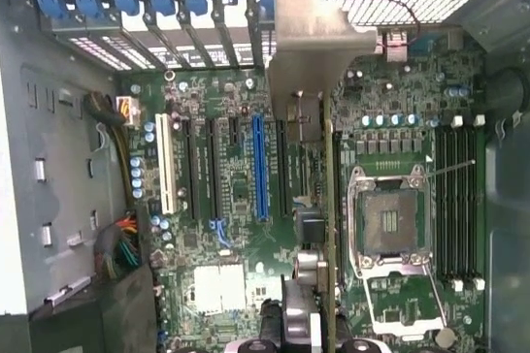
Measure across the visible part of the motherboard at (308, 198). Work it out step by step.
Actual span ~ 31.6 cm
Opposite edges: (136, 202), (482, 195)
Apparent span = sqrt((482 - 136)**2 + (202 - 195)**2) = 346 px
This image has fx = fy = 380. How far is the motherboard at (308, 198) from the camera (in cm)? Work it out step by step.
Distance = focal length * actual span / apparent span = 380 * 31.6 / 346 = 34.7 cm
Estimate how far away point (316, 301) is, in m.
0.13
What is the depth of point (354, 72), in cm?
33.5
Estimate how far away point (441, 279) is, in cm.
35.2
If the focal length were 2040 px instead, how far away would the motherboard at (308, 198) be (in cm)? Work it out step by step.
Distance = focal length * actual span / apparent span = 2040 * 31.6 / 346 = 186.3 cm
